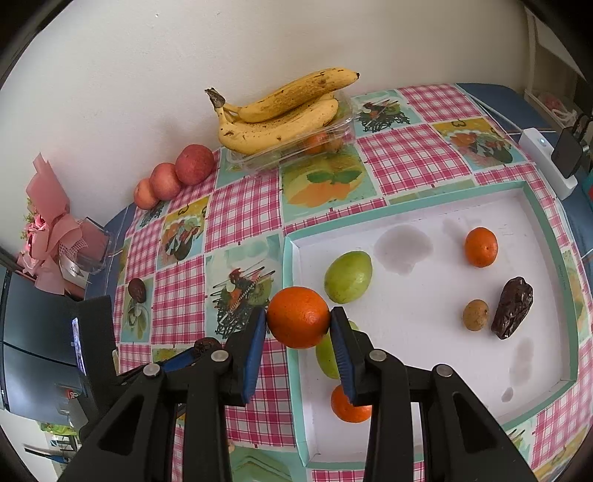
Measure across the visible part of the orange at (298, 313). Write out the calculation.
True size ~ 3.3 cm
Opposite edges: (298, 286), (298, 349)
Apparent size = 349 - 286 = 63 px
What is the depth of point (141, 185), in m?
0.387
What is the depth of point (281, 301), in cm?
11.4
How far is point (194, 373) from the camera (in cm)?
6.4
